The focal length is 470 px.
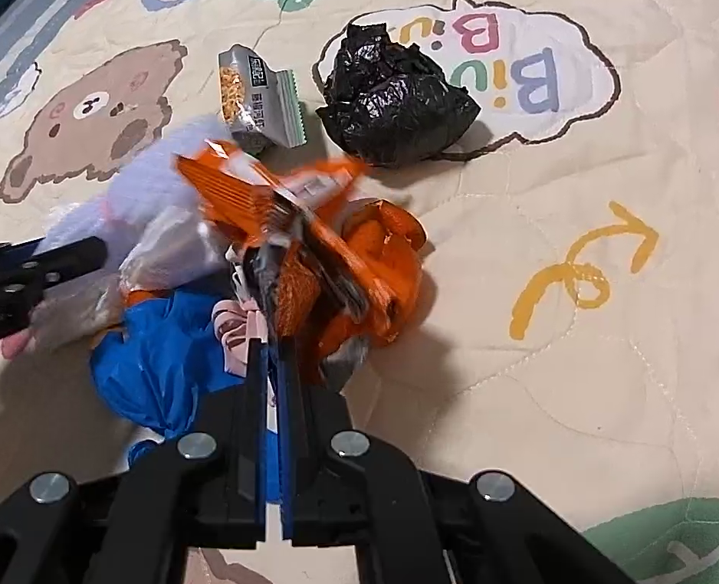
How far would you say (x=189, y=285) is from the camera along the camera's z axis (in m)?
0.231

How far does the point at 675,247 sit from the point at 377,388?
0.147 metres

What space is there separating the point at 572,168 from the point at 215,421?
200mm

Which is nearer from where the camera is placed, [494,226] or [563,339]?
[563,339]

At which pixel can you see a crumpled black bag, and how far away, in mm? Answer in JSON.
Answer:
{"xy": [393, 103], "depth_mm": 217}

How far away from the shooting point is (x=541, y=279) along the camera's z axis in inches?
7.66

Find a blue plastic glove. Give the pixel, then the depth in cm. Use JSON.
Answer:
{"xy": [159, 356], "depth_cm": 19.4}

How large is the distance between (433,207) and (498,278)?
0.053 metres

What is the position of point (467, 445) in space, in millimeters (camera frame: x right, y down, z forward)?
(44, 60, 174)

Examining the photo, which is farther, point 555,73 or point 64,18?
point 64,18

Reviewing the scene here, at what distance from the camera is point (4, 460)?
221 millimetres

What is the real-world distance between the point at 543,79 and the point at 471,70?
4.5 cm

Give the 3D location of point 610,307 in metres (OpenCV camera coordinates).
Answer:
(0.106, 0.010, 0.178)

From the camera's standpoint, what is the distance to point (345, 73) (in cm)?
22.7

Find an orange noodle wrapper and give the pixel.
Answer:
[268, 203]

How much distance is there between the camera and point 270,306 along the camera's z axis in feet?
0.427

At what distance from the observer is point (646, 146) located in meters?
0.200

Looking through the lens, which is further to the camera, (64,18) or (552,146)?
(64,18)

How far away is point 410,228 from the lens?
0.680 feet

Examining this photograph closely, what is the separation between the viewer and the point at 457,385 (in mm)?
186
